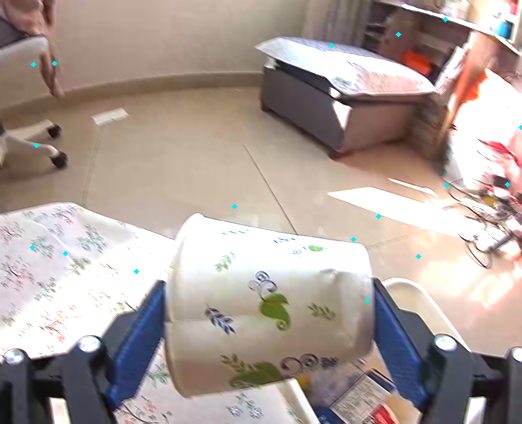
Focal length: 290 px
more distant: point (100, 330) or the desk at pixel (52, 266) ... The desk at pixel (52, 266)
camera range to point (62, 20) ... 1064 millimeters
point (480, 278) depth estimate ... 705 millimeters
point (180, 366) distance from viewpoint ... 92 millimeters
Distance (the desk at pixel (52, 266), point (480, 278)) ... 1051 millimeters
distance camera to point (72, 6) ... 1037 millimeters
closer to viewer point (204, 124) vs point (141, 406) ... Point (141, 406)
